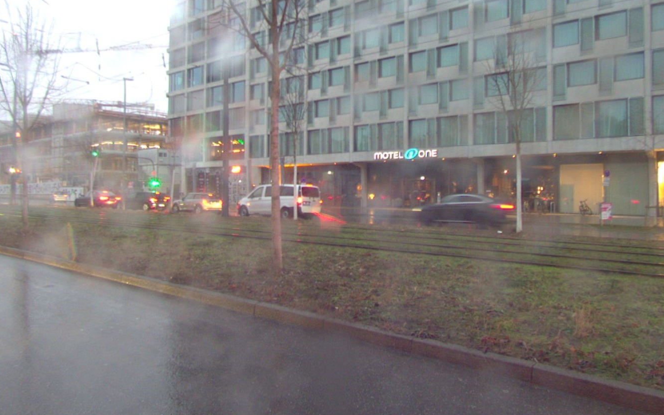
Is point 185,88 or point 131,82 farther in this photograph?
point 185,88

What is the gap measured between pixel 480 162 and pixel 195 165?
38820mm

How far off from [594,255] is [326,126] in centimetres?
3907

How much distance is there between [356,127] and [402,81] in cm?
611

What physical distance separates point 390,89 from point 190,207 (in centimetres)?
2092

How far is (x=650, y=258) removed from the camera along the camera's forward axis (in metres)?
9.86

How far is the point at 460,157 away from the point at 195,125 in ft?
127

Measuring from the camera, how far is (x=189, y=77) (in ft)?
216

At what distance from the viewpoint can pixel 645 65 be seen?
104 ft

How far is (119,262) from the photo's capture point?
8787 millimetres

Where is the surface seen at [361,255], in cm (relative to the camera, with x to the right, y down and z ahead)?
(56, 88, 972)

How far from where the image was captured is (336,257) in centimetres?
952

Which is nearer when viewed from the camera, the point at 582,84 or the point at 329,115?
the point at 582,84

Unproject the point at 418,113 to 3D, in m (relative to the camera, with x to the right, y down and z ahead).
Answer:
(7.21, -7.61, 41.64)

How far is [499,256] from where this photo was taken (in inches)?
389

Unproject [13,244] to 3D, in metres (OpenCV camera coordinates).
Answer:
(-7.61, 0.85, 11.70)

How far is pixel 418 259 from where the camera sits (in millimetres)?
9130

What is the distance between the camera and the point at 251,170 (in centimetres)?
5333

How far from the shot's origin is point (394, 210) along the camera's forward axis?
4593 cm

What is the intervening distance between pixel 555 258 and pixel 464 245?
2672 mm

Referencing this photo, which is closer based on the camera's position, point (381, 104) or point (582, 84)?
point (582, 84)

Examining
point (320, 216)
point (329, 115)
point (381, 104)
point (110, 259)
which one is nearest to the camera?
point (110, 259)

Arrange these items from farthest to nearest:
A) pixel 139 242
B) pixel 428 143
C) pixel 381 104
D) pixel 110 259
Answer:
1. pixel 381 104
2. pixel 428 143
3. pixel 139 242
4. pixel 110 259
